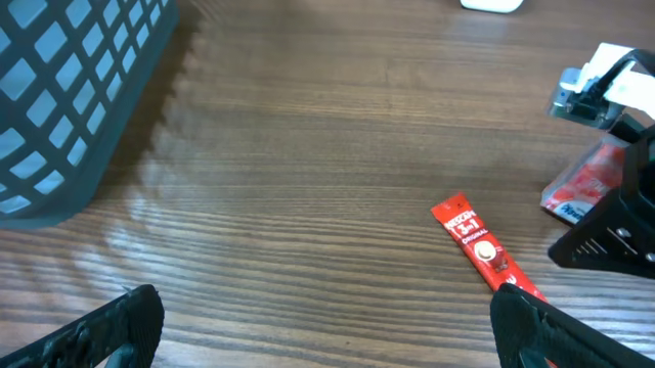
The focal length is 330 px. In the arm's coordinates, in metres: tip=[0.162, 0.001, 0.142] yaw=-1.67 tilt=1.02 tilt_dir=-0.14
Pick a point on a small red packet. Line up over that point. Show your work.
Small red packet: at (586, 186)
Going straight down, the gripper lands at: (311, 354)
Gap right in the picture ~ 0.218 m
Gap up in the picture ~ 0.121 m
Picture right, in the arm's axes = (cos(yaw), sin(yaw)) = (cos(-1.67), sin(-1.67)) = (-0.099, -0.995)
Picture up, in the arm's axes = (-sin(yaw), cos(yaw)) = (0.995, -0.099)
Move = gap right * picture right + gap up * picture up = 0.218 * (-0.099, -0.995) + 0.121 * (0.995, -0.099) = (0.099, -0.229) m
New position = tip + move = (0.162, 0.001) + (0.099, -0.229) = (0.261, -0.228) m
Distance to move = sqrt(0.099**2 + (-0.229)**2) = 0.249 m
Lined up already (within 0.02 m)? 0.249 >= 0.02, so no
